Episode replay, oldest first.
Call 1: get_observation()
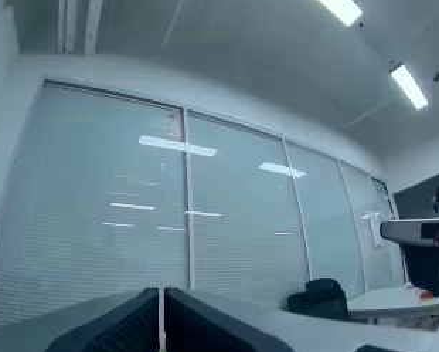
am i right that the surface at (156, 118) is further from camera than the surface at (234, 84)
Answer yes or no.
no
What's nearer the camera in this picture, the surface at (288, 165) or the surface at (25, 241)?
That would be the surface at (25, 241).
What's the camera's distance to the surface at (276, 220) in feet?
Looks like 5.6 ft.
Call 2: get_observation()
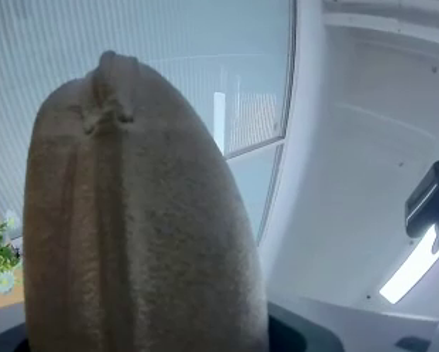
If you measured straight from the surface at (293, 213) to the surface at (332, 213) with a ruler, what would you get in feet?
Around 1.8 ft, point to point.
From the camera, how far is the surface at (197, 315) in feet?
The camera is 0.2 ft from the surface at (197, 315).
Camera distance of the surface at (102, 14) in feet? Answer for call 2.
1.8 ft, roughly.
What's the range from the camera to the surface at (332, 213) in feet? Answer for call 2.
Somewhere near 8.2 ft.
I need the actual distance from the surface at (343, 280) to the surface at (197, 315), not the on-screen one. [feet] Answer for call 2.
Best guess: 10.3 ft.
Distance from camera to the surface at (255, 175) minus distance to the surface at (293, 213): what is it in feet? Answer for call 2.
-2.7 ft.
